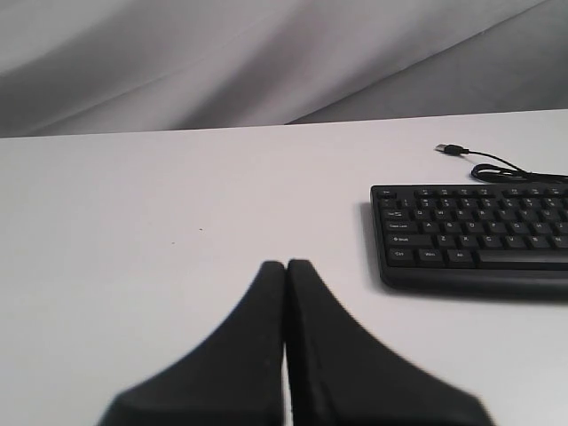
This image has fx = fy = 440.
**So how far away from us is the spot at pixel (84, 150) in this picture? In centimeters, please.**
61.9

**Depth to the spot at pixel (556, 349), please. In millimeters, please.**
310

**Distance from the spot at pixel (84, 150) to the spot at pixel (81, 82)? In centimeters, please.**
17.9

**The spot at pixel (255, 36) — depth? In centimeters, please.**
72.1

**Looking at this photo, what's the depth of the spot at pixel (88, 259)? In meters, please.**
0.428

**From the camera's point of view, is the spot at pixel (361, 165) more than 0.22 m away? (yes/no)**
Yes.

